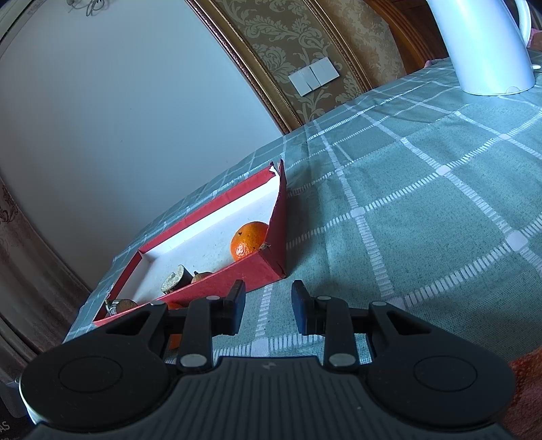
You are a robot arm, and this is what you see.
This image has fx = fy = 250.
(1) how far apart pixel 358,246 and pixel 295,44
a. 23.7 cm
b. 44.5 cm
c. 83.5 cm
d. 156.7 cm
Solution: c
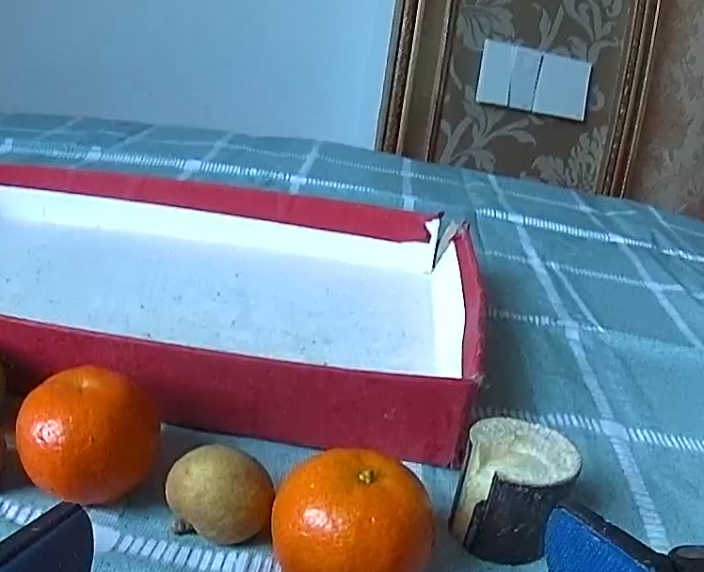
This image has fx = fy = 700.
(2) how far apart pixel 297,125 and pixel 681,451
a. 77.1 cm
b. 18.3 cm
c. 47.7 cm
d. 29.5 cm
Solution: a
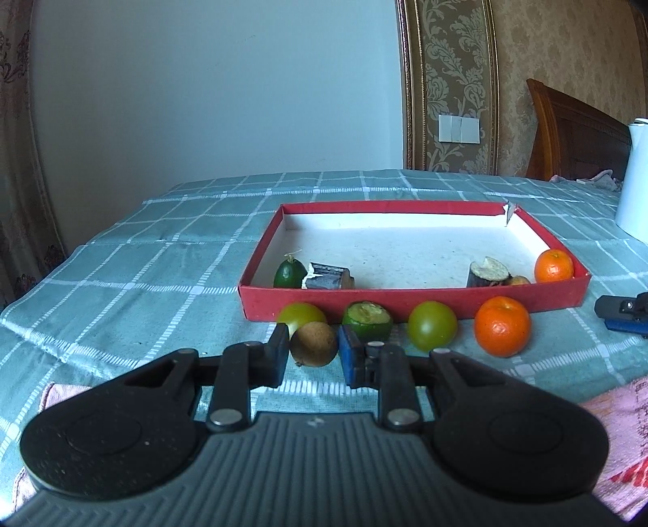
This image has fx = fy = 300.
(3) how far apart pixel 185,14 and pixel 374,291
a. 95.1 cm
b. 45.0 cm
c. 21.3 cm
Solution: a
